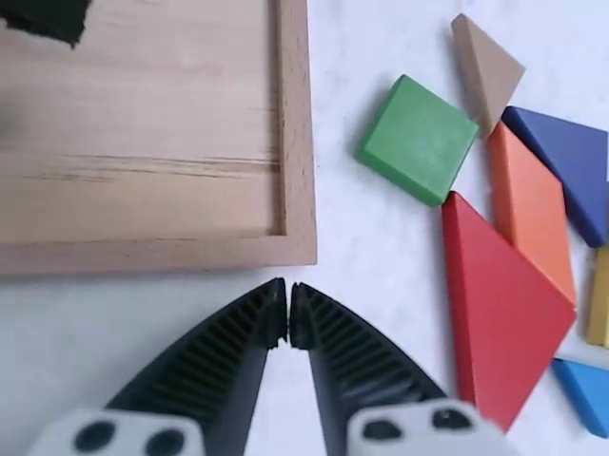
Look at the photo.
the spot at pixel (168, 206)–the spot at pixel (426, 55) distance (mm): 109
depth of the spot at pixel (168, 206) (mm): 134
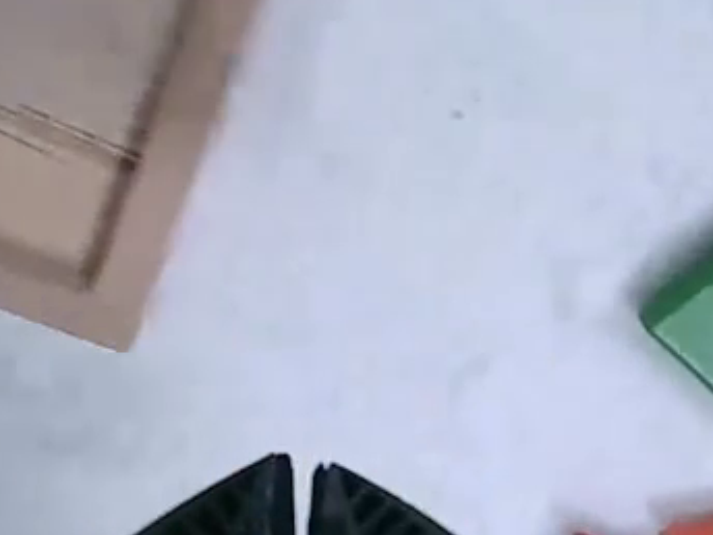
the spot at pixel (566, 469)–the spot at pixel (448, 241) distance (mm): 58
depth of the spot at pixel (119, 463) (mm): 197
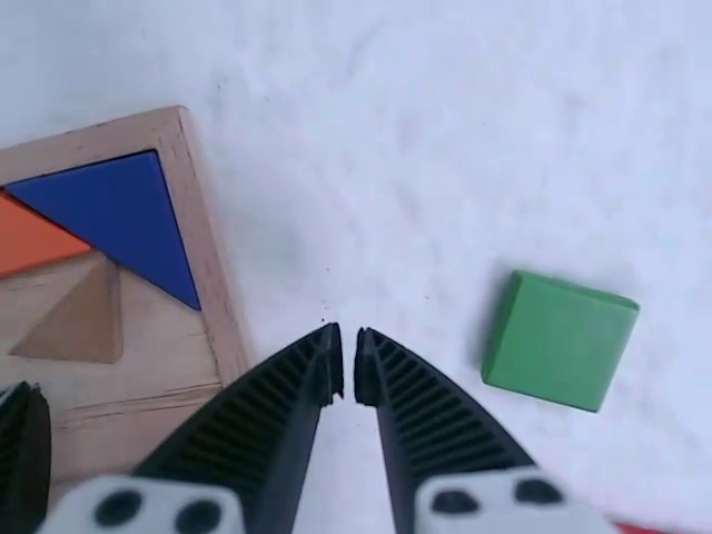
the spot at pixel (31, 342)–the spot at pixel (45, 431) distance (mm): 37
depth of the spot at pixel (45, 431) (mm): 140
